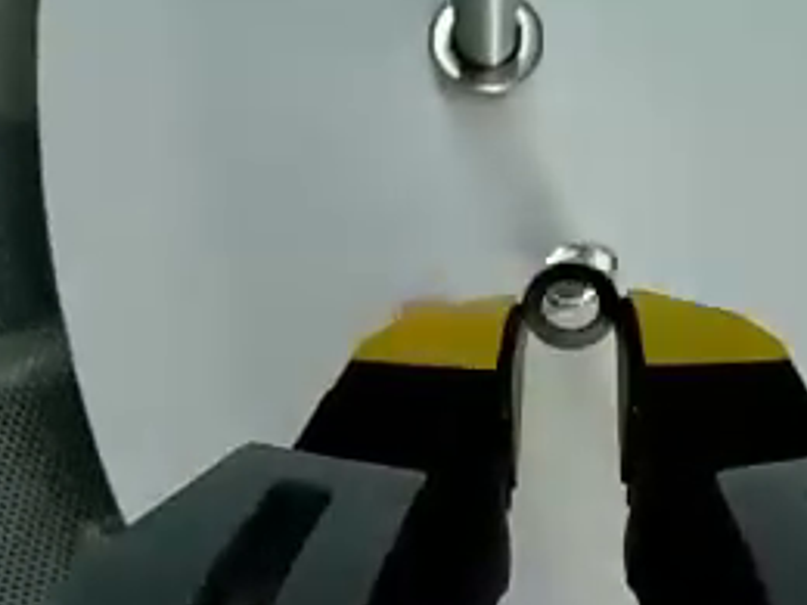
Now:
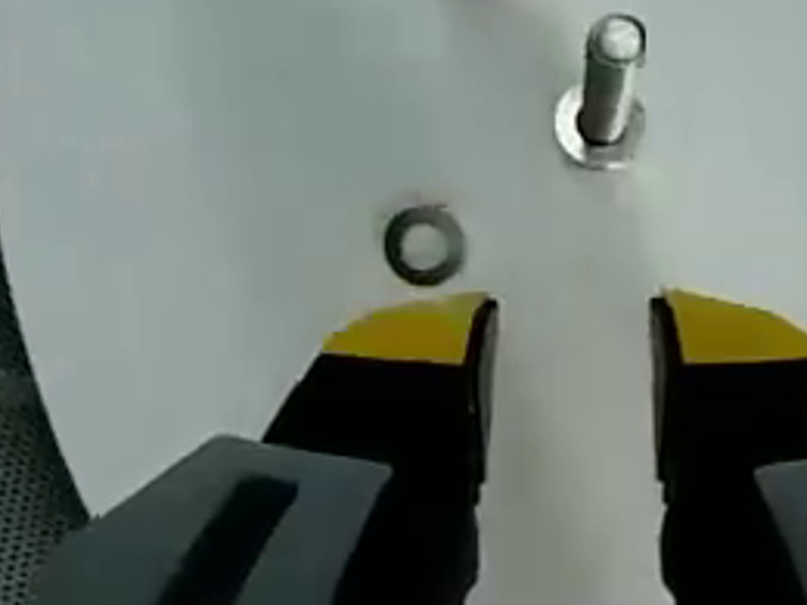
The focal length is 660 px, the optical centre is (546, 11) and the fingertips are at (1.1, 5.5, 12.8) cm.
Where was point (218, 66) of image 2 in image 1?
[269, 174]
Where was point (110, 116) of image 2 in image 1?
[167, 190]
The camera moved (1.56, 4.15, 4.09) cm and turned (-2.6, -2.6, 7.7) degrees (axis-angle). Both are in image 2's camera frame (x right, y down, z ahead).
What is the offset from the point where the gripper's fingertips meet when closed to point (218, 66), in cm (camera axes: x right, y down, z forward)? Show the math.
In image 1: (269, 174)
Lens distortion: large, but it mostly cancels out here
With the camera's turn undone = (269, 174) rotated by (2.6, 2.6, -7.7) degrees = (328, 173)
Shift in x = 328 - 218 = 110 px
Pixels from centre = 328 - 546 = -218 px
Depth = (focal length * move right - pixels from centre * move ahead) / shift = (660 * 1.56 - (-218) * 4.09) / 110 = (1029.6 - (-891.62)) / 110 = 1921.22 / 110 = 17.5 cm
Right of the camera ≈ -9.6 cm
Down from the camera ≈ 1.6 cm
From the fingertips = (right, down, depth) - fingertips = (-9.6, 1.6, 17.5) - (1.1, 5.5, 12.8) = (-10.7, -3.9, 4.7) cm
Would the fingertips close on that exact spot? no
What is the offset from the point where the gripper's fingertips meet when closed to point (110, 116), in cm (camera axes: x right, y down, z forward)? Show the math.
In image 1: (167, 190)
Lens distortion: too large to triangulate
Estimated depth ≈ 16.0 cm
Right of the camera ≈ -12.7 cm
Down from the camera ≈ 3.1 cm
From the fingertips = (right, down, depth) - fingertips = (-12.7, 3.1, 16.0) - (1.1, 5.5, 12.8) = (-13.8, -2.4, 3.2) cm
Would the fingertips close on that exact spot? no
